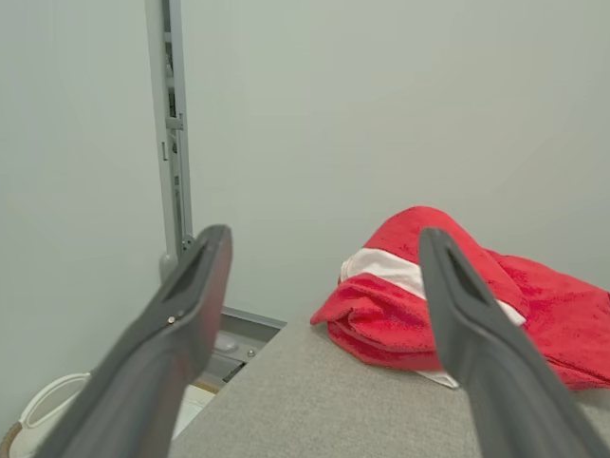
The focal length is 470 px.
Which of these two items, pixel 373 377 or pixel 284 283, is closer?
pixel 373 377

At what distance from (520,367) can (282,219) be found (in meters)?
0.86

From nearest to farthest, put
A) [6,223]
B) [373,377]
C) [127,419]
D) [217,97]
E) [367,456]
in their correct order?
[127,419] < [367,456] < [373,377] < [6,223] < [217,97]

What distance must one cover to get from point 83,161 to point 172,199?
234mm

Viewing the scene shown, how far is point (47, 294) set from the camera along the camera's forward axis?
69.0 cm

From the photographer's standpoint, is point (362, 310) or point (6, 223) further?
point (6, 223)

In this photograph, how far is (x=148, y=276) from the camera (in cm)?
89.3

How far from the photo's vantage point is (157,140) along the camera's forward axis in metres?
0.85

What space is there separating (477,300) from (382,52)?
739 millimetres

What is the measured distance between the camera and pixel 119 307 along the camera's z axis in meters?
0.83

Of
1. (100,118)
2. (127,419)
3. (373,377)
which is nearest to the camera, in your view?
(127,419)

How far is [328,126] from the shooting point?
82.8 cm

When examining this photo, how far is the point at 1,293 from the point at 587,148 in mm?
854

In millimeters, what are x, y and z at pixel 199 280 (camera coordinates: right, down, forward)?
(-20, 10, 89)

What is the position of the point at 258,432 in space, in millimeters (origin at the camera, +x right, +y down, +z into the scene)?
(-34, 152, 351)

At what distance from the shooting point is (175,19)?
2.731ft

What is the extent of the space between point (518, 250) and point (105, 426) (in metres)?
0.80

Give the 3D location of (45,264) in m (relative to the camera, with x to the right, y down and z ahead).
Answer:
(-0.377, 0.052, 0.676)

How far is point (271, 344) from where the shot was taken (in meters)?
0.47

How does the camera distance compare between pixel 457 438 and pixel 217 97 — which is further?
pixel 217 97

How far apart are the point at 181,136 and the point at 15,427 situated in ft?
1.83

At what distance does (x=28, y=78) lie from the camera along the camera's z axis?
1.980 feet

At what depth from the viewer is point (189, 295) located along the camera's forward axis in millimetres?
85
